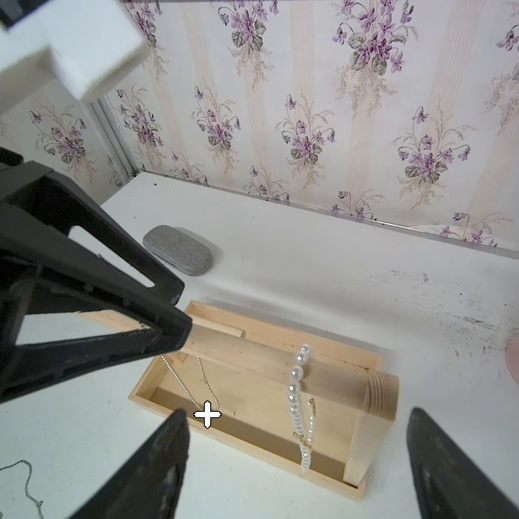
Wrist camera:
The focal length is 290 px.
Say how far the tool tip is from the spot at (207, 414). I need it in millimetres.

344 millimetres.

